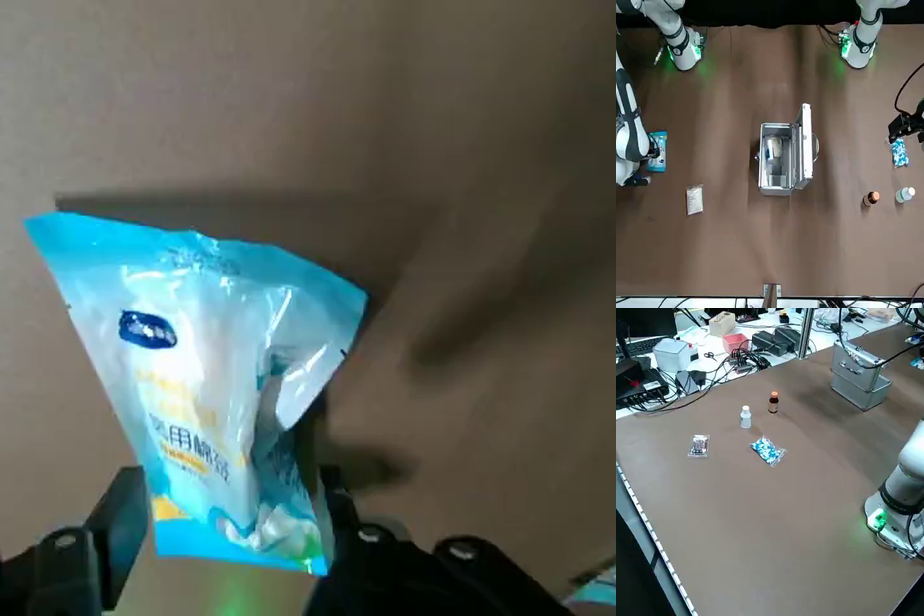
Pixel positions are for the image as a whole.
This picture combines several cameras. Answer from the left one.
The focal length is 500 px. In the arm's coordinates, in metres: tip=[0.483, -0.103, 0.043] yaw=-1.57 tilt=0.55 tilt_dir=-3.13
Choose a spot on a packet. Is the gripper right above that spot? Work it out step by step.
Packet: pixel (215, 387)
Spot straight below the gripper: (236, 453)
Offset right in the picture ≈ -0.006 m
Offset up in the picture ≈ 0.020 m
Picture right, in the arm's axes = (cos(yaw), sin(yaw)) = (cos(-1.57), sin(-1.57)) = (0.001, -1.000)
Picture up, in the arm's axes = (-sin(yaw), cos(yaw)) = (1.000, 0.001)
Move = offset right · picture right + offset up · picture up = -0.006 · (0.001, -1.000) + 0.020 · (1.000, 0.001) = (0.020, 0.006) m
New position = tip + move = (0.483, -0.103) + (0.020, 0.006) = (0.503, -0.097) m
Length of the move = √(0.020² + 0.006²) = 0.021 m
Lined up (within 0.02 m)? 0.021 ≥ 0.02, so no
